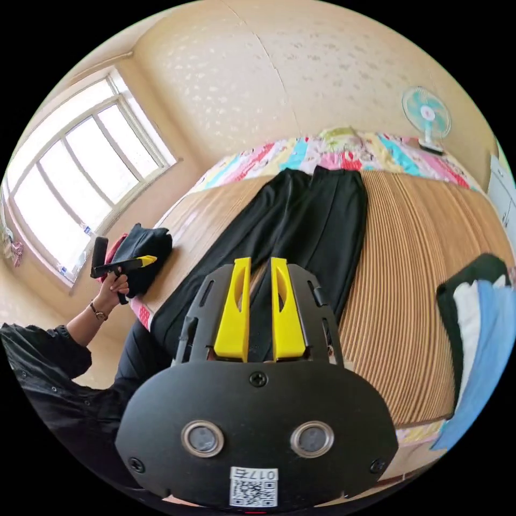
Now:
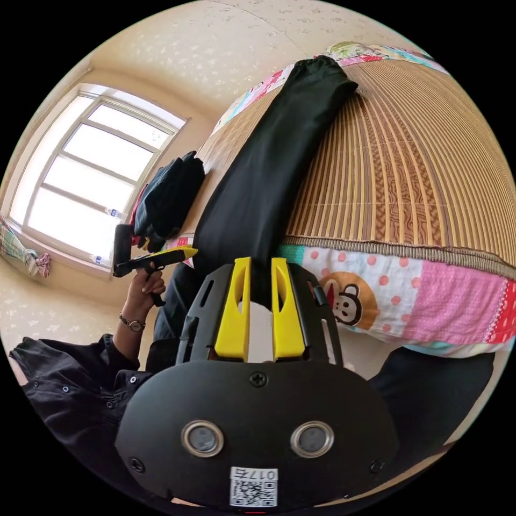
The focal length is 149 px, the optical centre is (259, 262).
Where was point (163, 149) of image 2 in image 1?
[148, 180]
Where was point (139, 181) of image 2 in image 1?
[117, 206]
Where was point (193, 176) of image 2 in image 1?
[161, 252]
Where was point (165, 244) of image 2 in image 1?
[128, 297]
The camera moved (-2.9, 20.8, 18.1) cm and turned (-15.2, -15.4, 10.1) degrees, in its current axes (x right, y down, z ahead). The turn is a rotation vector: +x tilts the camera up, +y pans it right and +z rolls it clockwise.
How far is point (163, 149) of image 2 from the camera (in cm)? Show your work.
Match in image 1: (148, 180)
Lens distortion: too large to triangulate
Depth by eye ≈ 124.4 cm
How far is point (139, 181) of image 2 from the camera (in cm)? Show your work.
Match in image 1: (117, 206)
Lens distortion: too large to triangulate
Depth by eye ≈ 123.0 cm
